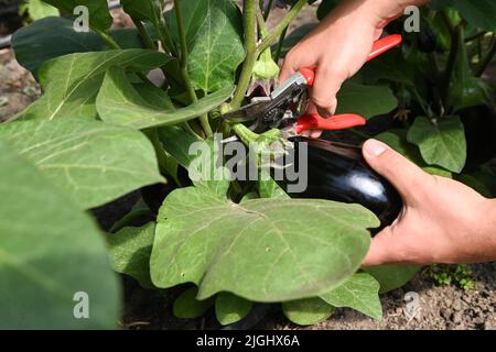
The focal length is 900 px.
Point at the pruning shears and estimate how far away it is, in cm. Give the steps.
Location: (295, 102)
Edge pixels: (227, 120), (401, 39)
Size in pixels = √((401 − 227)² + (120 − 39)²) = 192 px
True size ≈ 20.5 cm
Depth = focal length × true size / size in pixels = 900 × 20.5 / 192 = 96.1 cm
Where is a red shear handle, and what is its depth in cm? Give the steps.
Location: (373, 55)
Edge pixels: (304, 77), (402, 39)
Size in pixels = √((402 − 304)² + (77 − 39)²) = 105 px
True size ≈ 11.7 cm
Depth = focal length × true size / size in pixels = 900 × 11.7 / 105 = 100.3 cm
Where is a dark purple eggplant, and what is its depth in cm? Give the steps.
Location: (346, 179)
Edge pixels: (291, 140), (399, 211)
Size in pixels = √((399 − 291)² + (211 − 140)²) = 129 px
True size ≈ 13.6 cm
Depth = focal length × true size / size in pixels = 900 × 13.6 / 129 = 94.9 cm
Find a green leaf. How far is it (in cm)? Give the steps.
Location: (258, 244)
Edge pixels: (154, 244), (368, 244)
Size in pixels = 368 − 154 = 214 px
True size ≈ 18.1 cm
Depth = focal length × true size / size in pixels = 900 × 18.1 / 214 = 76.1 cm
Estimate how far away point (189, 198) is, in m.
0.875
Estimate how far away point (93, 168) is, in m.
0.640
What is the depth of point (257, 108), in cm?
91.4
